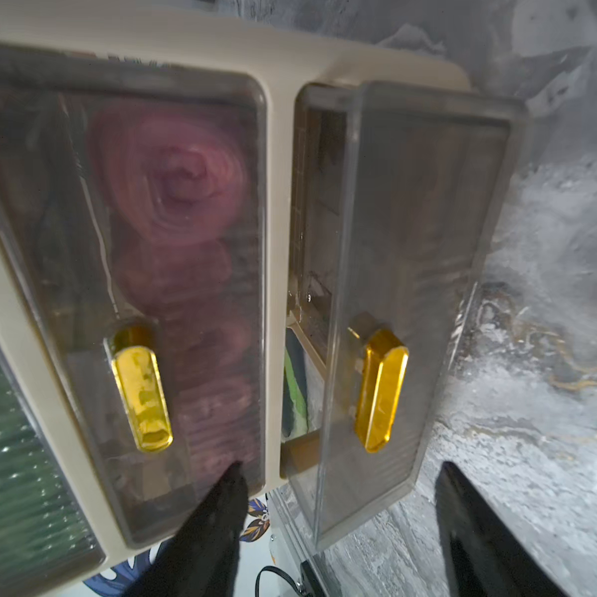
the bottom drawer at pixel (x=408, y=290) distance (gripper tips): 0.06 m
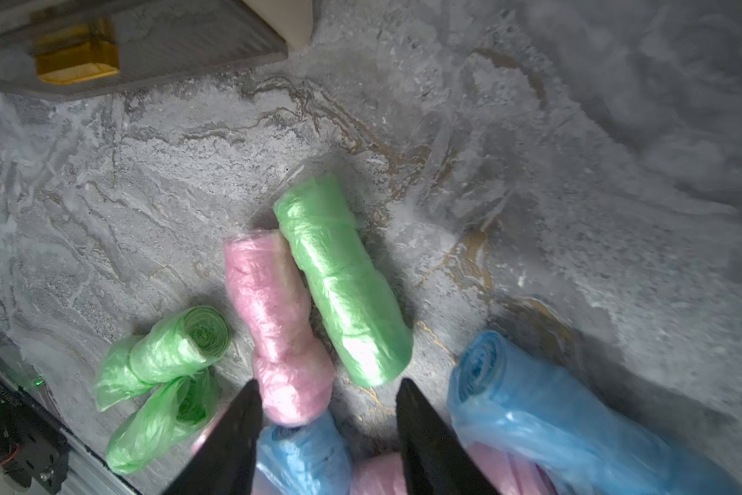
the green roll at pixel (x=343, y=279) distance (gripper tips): 0.05 m
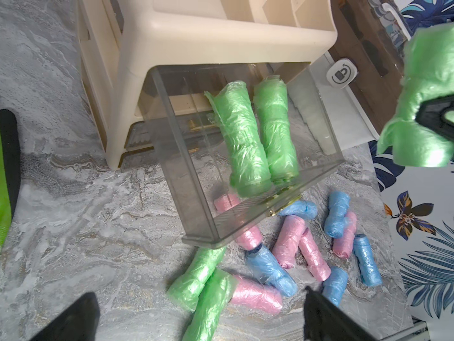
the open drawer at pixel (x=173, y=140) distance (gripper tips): 0.10 m
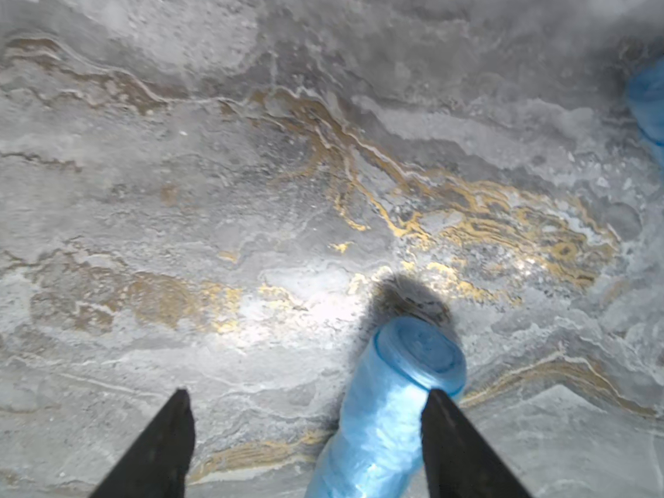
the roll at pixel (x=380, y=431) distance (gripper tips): 0.07 m
